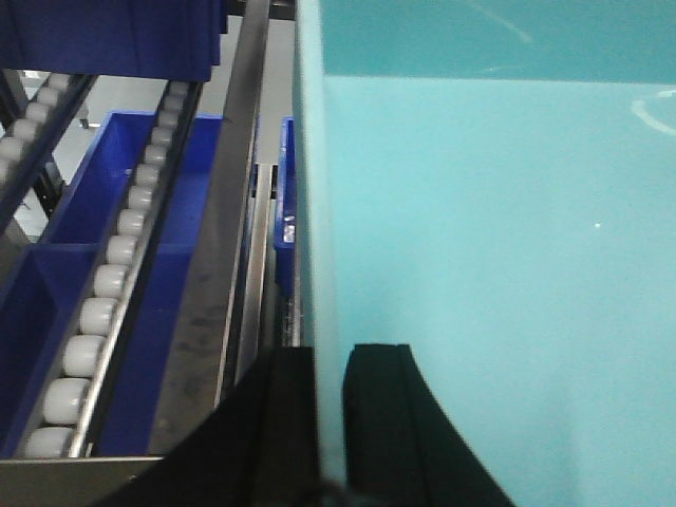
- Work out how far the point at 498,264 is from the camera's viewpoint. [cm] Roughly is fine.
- 21 centimeters
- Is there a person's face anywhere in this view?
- No, there's no face in view.
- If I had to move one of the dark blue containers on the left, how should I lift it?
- Hold opposite sides and keep it level.
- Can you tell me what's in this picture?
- A smooth, pale turquoise surface fills the right side, with dark blue containers and metal rails lined with white rollers on the left, and dark gripper-like shapes at the bottom.
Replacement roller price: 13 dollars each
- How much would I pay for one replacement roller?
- 13 dollars
